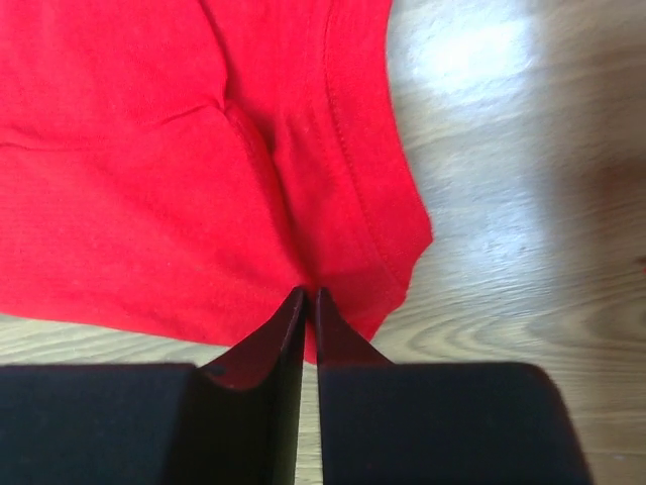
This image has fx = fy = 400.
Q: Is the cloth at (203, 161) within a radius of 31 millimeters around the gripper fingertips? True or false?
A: false
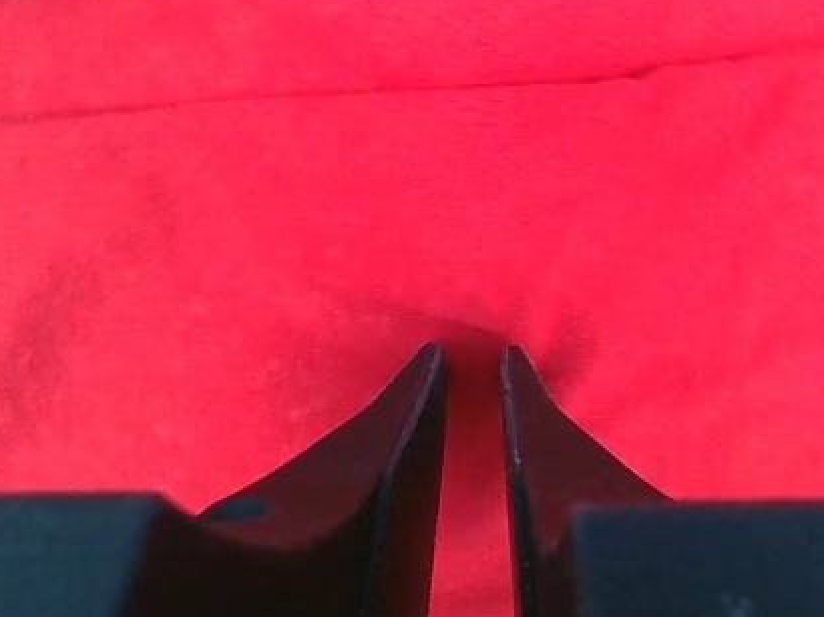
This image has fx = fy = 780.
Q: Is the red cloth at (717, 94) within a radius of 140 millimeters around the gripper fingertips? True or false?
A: true
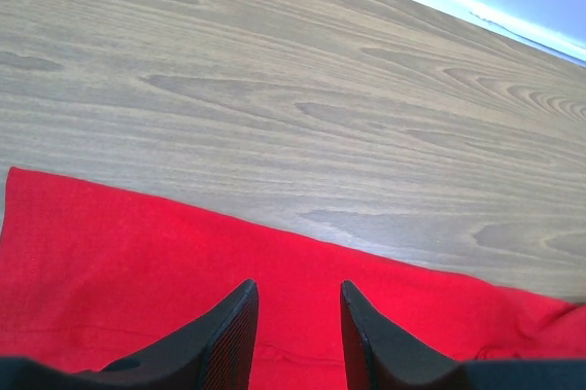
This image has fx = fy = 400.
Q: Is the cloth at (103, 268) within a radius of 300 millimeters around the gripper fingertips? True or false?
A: true
